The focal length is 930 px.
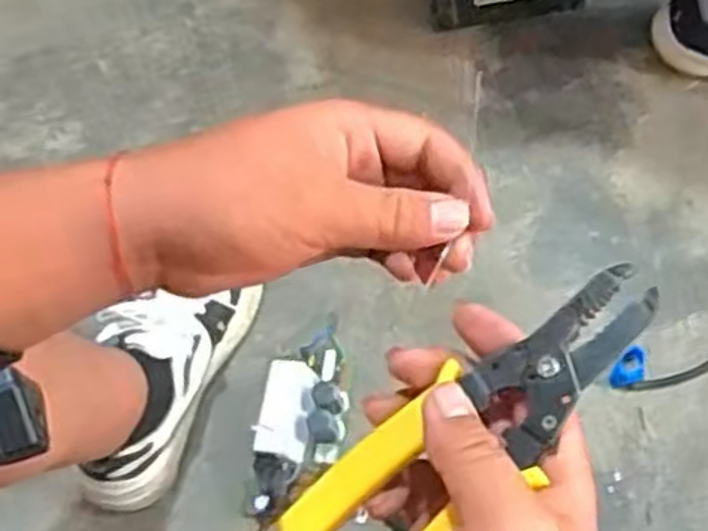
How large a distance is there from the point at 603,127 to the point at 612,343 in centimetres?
71.0

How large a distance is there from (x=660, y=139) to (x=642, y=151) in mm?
24

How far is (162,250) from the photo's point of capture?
0.374m

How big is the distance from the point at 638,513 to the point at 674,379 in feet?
0.447

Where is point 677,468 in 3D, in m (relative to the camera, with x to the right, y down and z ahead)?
(0.309, 0.195, 0.852)

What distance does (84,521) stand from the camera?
91.5cm

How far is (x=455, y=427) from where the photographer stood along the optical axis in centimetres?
32.3

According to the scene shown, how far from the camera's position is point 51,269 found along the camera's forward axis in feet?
1.217

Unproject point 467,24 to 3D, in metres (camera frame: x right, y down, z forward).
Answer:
(0.133, -0.275, 1.063)

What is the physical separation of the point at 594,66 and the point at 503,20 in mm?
117

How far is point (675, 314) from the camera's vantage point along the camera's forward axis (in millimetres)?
907

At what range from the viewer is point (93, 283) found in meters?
0.378

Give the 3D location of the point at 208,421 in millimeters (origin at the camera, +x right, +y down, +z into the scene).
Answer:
(-134, 151, 935)

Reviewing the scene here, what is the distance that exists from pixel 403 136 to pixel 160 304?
1.749 ft

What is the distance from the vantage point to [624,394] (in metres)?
0.880

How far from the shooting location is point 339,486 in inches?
13.75

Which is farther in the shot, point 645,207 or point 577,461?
point 645,207

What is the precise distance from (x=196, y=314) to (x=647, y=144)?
1.654 ft

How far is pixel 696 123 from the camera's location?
3.244 feet
